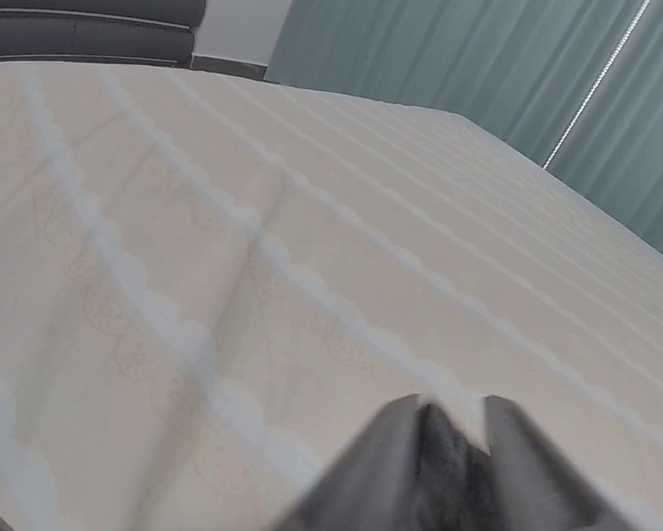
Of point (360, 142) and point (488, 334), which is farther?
point (360, 142)

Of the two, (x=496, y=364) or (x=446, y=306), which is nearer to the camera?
(x=496, y=364)

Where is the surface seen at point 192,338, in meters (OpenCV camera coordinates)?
(-0.058, 0.030, 0.148)

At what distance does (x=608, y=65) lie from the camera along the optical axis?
0.840 metres

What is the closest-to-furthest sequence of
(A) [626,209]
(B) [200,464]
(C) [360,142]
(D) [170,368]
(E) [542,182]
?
1. (B) [200,464]
2. (D) [170,368]
3. (C) [360,142]
4. (E) [542,182]
5. (A) [626,209]

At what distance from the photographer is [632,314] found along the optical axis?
0.300 m

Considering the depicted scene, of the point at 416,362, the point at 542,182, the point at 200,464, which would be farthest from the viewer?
the point at 542,182

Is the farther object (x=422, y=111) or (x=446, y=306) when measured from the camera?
(x=422, y=111)

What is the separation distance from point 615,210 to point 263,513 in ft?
4.599

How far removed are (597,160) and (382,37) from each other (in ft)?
3.692

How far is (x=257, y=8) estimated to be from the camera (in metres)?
1.673

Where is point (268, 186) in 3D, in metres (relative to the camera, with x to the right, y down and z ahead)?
(-0.048, -0.056, 0.258)

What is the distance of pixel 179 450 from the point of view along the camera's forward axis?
0.371 feet

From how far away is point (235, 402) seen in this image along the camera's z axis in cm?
13.3

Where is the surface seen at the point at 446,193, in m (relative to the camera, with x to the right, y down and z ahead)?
(0.129, -0.083, 0.379)

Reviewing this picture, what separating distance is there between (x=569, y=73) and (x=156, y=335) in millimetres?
1423

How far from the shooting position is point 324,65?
67.00 inches

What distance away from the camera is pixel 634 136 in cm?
85.6

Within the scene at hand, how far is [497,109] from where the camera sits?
117.2cm

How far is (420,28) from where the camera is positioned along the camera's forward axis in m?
1.287

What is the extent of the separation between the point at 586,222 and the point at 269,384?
2.296 ft

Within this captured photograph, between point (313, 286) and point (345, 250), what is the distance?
0.148ft

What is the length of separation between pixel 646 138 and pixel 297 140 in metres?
1.267
